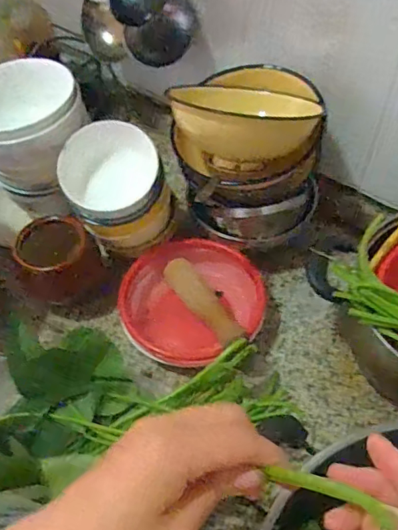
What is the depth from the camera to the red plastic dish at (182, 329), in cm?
63.4
